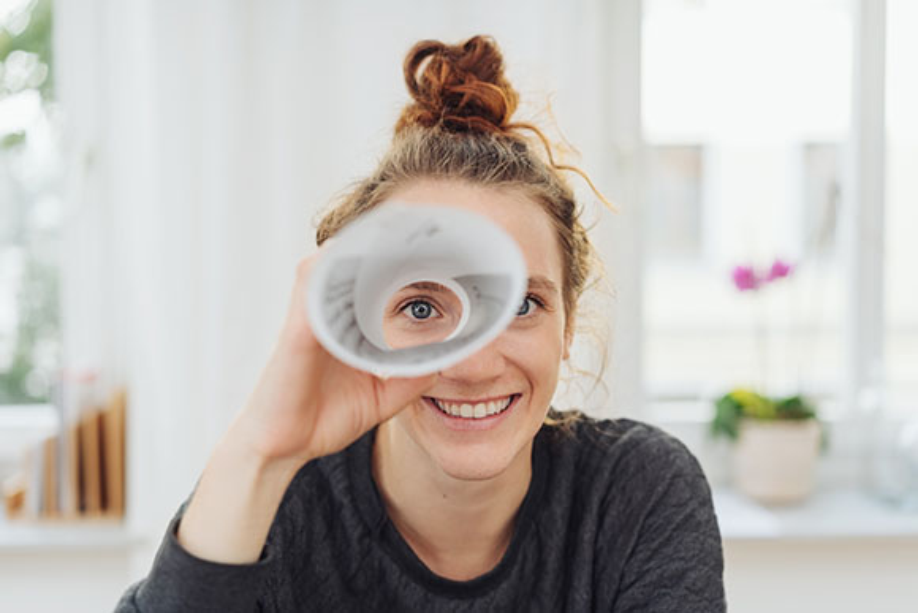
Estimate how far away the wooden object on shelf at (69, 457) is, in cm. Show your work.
Endpoints: (119, 388), (119, 519)
True size ≈ 29.4 cm
Apparent size = 519 - 388 = 131 px
Focal length ≈ 990 px
Distance = focal length · true size / apparent size = 990 · 29.4 / 131 = 222.2 cm
